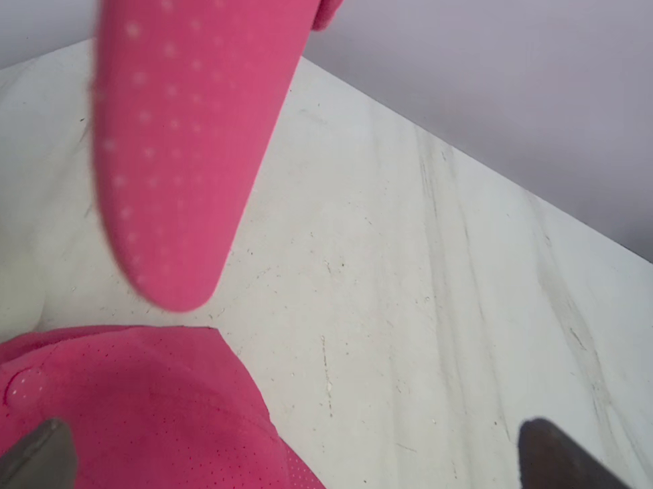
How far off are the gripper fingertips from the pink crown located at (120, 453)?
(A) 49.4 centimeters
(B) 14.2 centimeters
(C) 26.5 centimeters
(B) 14.2 centimeters
